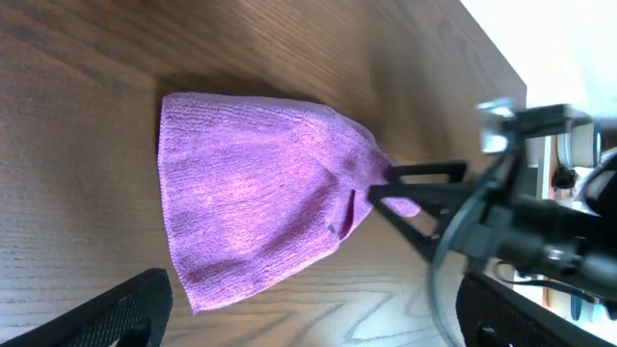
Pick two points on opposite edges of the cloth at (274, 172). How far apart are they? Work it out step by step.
Actual size ≈ 17.1 cm
Endpoints: (267, 98), (286, 276)
Apparent size = √((286 - 267)² + (276 - 98)²) = 179 px
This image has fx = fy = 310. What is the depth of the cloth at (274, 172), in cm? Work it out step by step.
Distance = focal length × actual size / apparent size = 310 × 17.1 / 179 = 29.6 cm
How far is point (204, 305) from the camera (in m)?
0.258
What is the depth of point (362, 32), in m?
0.396
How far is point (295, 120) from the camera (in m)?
0.297
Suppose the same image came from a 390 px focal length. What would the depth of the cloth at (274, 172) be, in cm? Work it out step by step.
Distance = focal length × actual size / apparent size = 390 × 17.1 / 179 = 37.3 cm
